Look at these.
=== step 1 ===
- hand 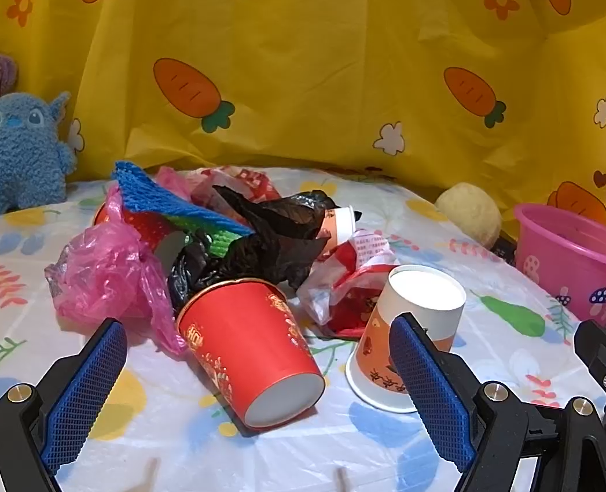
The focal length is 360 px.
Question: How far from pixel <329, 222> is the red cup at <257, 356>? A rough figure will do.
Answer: That's roughly 180mm.

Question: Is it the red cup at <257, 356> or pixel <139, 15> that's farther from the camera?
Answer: Pixel <139, 15>.

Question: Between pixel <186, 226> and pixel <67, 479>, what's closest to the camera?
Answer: Pixel <67, 479> is closer to the camera.

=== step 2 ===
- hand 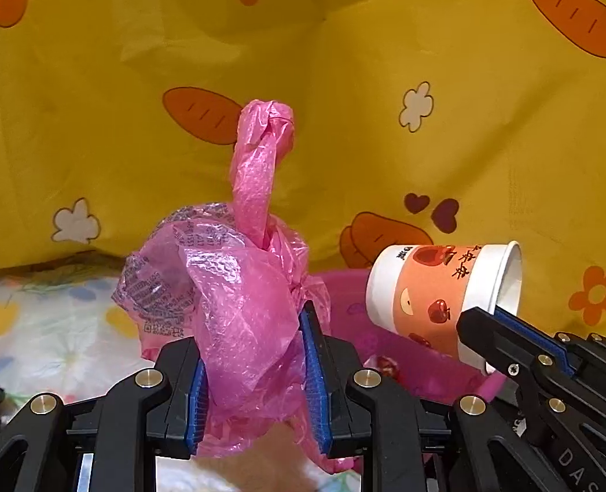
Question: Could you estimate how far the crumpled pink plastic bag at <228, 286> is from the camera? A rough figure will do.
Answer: 94mm from the camera.

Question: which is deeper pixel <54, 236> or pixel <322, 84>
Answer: Pixel <322, 84> is further.

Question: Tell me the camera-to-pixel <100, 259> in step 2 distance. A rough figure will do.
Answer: Approximately 462mm.

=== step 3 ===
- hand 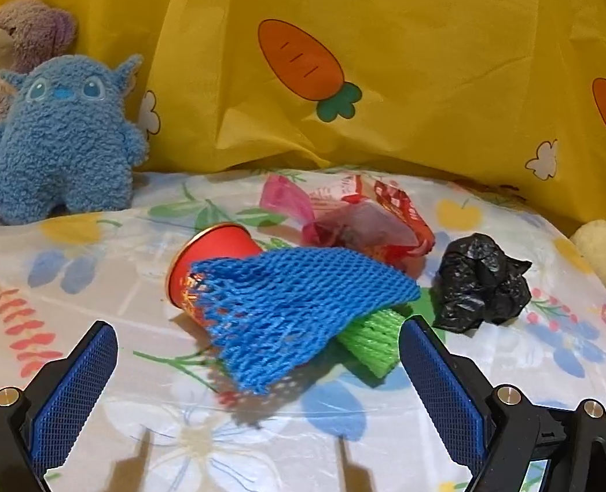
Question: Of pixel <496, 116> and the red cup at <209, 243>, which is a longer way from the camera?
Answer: Pixel <496, 116> lies farther out.

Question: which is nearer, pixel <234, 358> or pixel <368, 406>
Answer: Looks like pixel <234, 358>.

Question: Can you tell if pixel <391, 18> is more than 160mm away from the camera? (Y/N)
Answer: Y

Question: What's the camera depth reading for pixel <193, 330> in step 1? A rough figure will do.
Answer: Around 208mm.

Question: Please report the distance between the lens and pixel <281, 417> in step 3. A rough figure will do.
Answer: Around 186mm.

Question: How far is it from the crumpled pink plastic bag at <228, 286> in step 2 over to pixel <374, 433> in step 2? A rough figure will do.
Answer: Somewhere around 54mm.

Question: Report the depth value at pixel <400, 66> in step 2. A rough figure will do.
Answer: Around 440mm.

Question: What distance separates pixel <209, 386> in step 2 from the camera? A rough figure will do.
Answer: Estimated at 88mm.

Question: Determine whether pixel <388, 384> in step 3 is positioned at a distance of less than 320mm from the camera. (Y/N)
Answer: Y

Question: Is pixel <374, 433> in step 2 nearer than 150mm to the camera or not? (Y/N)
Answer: Y

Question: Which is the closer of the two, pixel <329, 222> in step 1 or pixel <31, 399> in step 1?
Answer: Pixel <31, 399> in step 1.

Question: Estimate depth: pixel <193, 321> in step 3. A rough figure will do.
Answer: Roughly 239mm.

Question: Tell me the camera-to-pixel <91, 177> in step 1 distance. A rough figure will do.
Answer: Close to 494mm.

